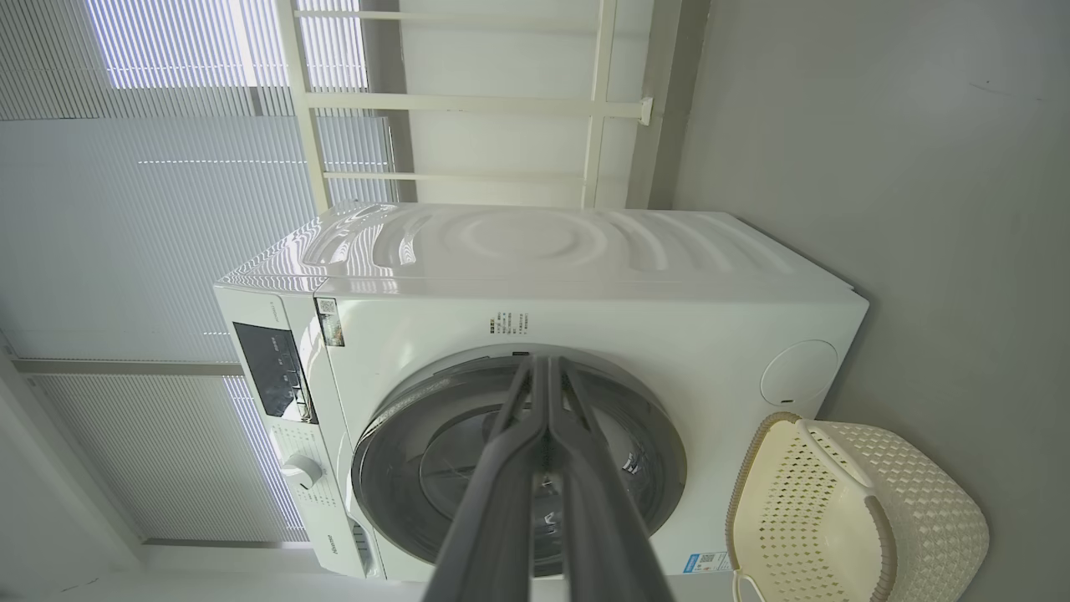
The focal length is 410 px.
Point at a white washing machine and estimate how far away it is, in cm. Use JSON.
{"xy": [584, 276], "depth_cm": 50.7}
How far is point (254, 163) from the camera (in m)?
1.28
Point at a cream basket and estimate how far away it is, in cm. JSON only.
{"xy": [852, 519], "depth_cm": 52.4}
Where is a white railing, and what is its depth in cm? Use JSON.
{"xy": [468, 100], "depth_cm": 101.8}
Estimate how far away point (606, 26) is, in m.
0.98
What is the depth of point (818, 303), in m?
0.47
